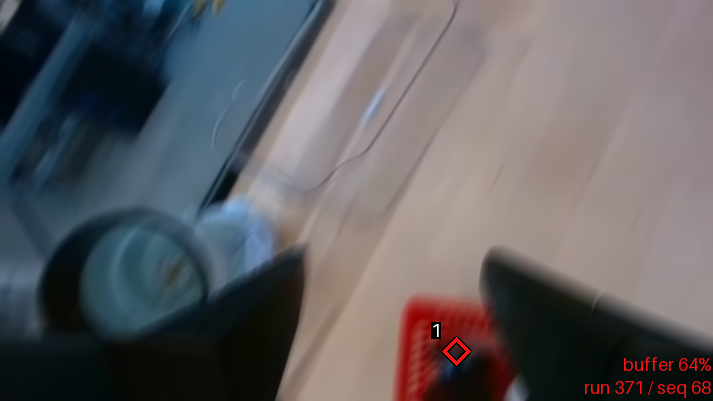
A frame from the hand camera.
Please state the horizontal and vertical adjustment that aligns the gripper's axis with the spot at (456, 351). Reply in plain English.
Needs 5.5 cm to the right and 12.1 cm down to point at the spot at (456, 351).
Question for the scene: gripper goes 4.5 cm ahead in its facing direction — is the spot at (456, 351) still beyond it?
Yes
